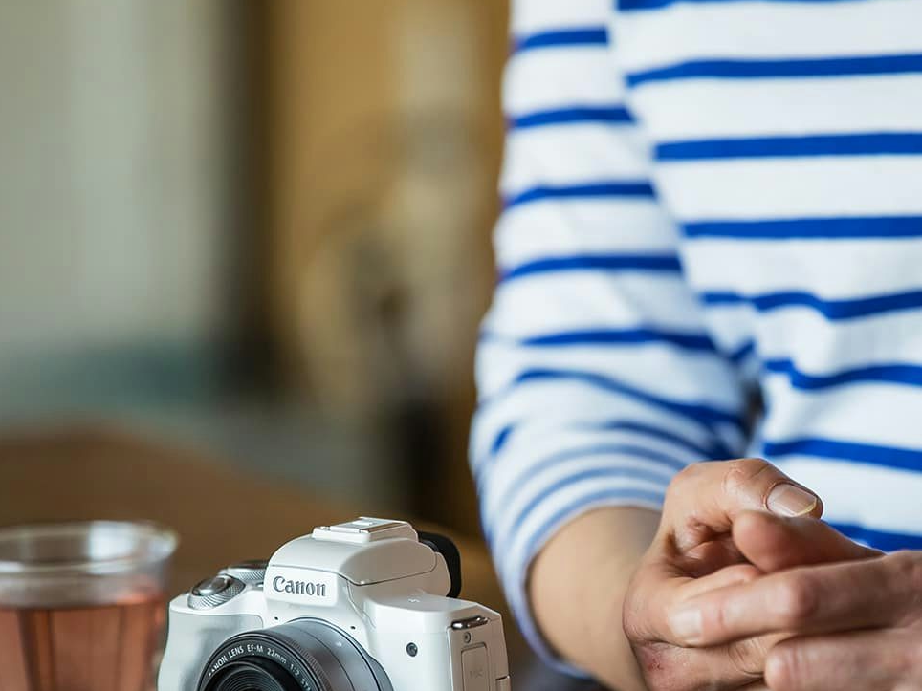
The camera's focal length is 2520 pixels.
From this vantage point, how far off is the canon eos m50 camera seen at [338, 686] in m? -> Around 0.745 m.
Estimate how far from the lens the glass cup is. (Unit: m) -> It's roughly 0.868 m from the lens.
At what distance from the camera does the surface at [406, 590] appear in m? -> About 0.772 m from the camera.
